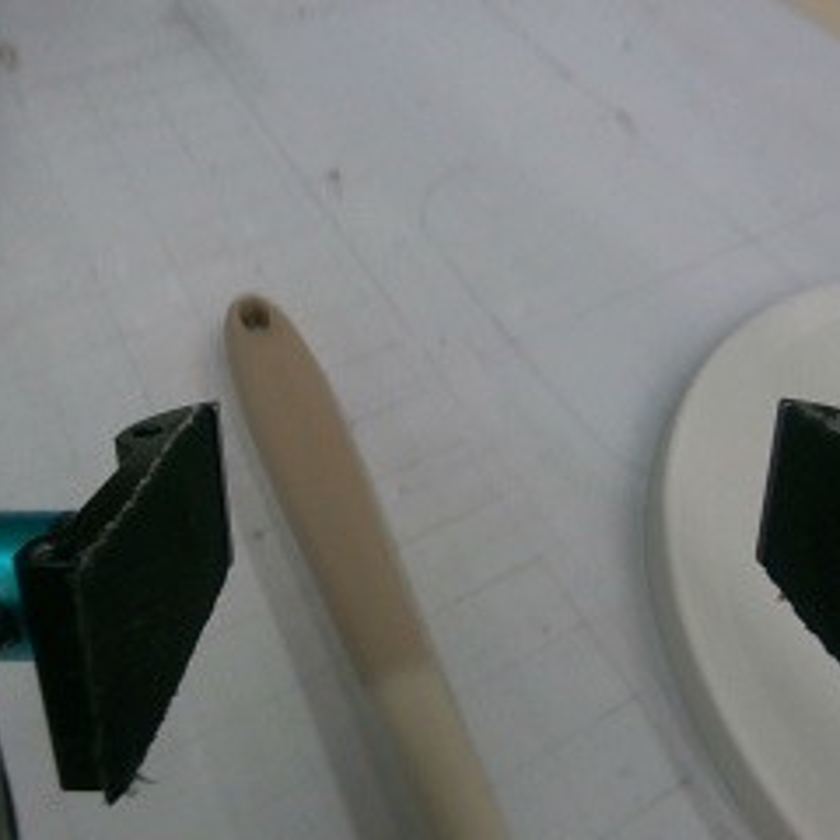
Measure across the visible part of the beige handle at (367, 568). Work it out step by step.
True size ≈ 1.7 cm
Edges: (322, 588), (393, 558)
Size in pixels = √((393 - 322)² + (588 - 558)²) = 77 px
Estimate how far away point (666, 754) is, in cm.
16.6
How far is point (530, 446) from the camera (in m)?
0.211
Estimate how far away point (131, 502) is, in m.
0.077
